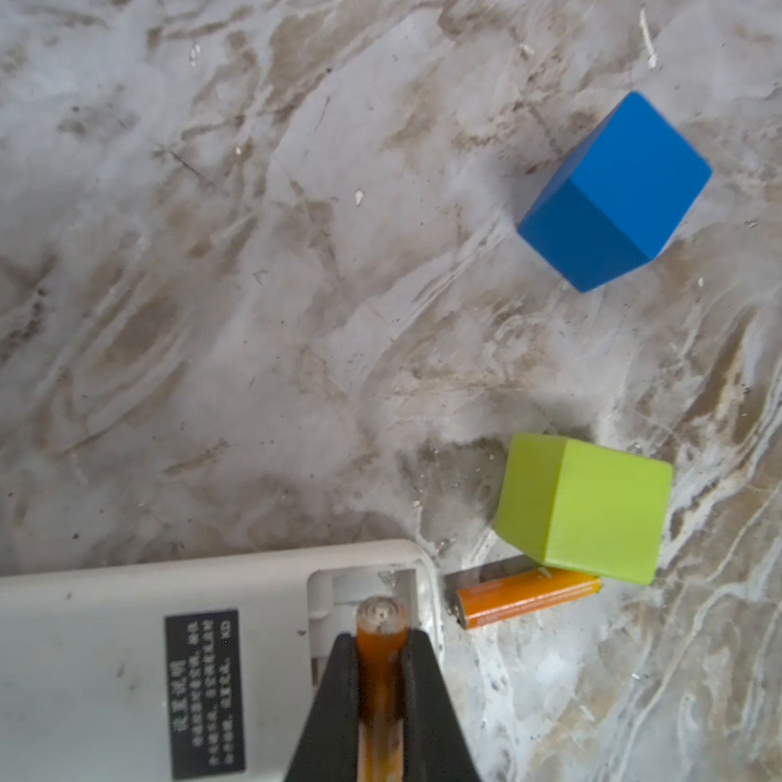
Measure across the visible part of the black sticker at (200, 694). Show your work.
Real size ≈ 1.7 cm
Edges: (168, 696), (241, 692)
Apparent size = √((241 − 168)² + (696 − 692)²) = 73 px
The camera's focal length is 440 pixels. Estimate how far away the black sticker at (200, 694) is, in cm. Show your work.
Depth = focal length × real size / apparent size = 440 × 1.7 / 73 = 10.2 cm
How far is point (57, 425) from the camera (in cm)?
12.0
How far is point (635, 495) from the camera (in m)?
0.110
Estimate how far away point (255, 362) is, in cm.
12.7
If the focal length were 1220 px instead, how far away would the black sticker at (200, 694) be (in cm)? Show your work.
Depth = focal length × real size / apparent size = 1220 × 1.7 / 73 = 28.4 cm
